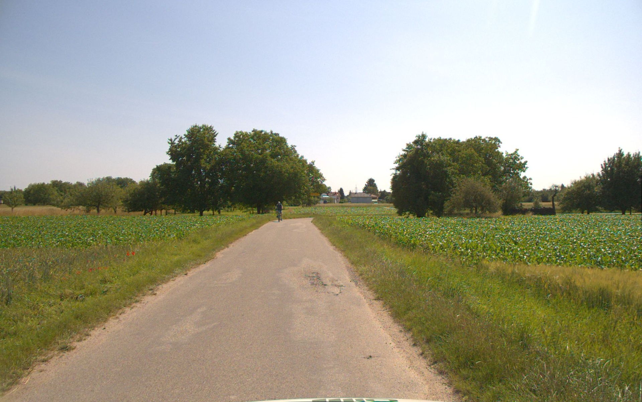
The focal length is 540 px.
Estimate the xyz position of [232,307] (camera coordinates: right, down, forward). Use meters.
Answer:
(-1.34, 1.49, 7.74)

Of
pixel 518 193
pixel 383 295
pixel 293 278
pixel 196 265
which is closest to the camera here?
pixel 383 295

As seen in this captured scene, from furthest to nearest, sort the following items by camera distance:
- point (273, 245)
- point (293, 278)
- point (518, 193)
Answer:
point (518, 193), point (273, 245), point (293, 278)

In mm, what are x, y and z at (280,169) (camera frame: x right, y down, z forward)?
(-6408, -3850, 75865)

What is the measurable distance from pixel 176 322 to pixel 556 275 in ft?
19.5

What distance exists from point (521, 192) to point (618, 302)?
74.6 m

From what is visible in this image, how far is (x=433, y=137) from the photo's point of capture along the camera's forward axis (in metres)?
71.4

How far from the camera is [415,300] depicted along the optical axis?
289 inches

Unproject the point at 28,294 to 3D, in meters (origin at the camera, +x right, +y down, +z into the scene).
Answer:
(-4.82, 1.49, 8.76)

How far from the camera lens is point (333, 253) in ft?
52.0

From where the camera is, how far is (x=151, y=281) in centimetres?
1001

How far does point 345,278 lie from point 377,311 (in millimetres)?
3287

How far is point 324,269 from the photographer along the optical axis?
479 inches

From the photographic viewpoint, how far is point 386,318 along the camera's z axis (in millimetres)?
7052

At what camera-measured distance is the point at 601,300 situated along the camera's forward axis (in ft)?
24.8

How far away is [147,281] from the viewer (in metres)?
9.77

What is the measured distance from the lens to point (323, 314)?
7.32m

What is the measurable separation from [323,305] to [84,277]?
4.67 m

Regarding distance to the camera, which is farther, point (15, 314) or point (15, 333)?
point (15, 314)

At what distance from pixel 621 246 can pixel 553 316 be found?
16768 millimetres

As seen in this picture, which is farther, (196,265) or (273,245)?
(273,245)

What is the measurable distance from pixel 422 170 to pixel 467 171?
6.80 meters

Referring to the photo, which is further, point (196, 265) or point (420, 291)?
point (196, 265)
